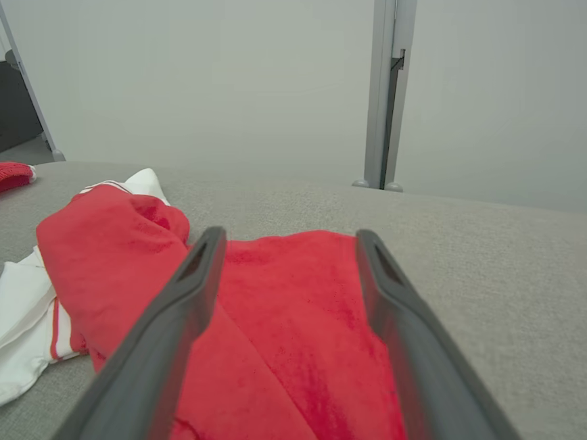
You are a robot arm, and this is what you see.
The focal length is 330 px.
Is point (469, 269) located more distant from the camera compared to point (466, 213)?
no
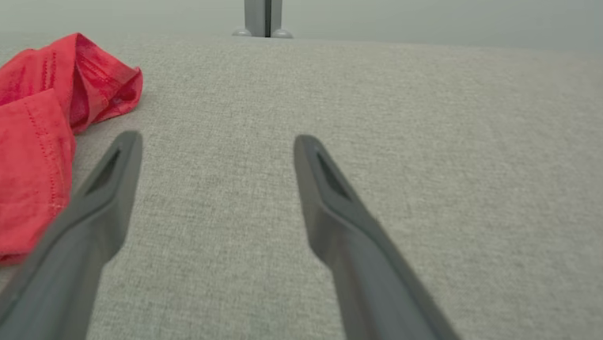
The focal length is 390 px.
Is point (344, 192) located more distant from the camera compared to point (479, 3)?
no
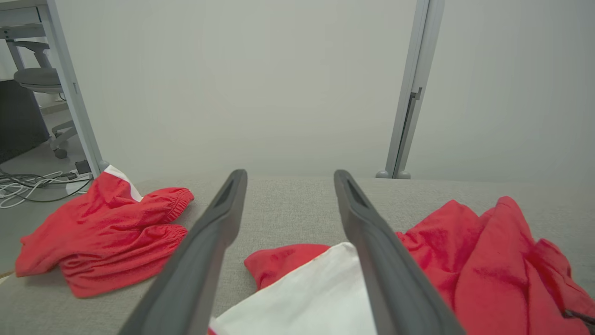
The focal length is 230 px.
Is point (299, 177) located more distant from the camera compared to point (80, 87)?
no
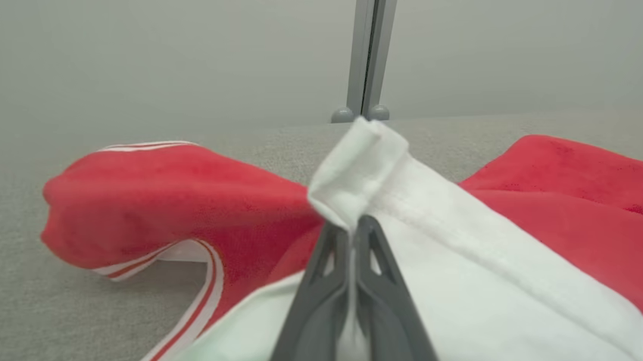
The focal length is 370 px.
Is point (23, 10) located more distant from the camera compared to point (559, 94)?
no
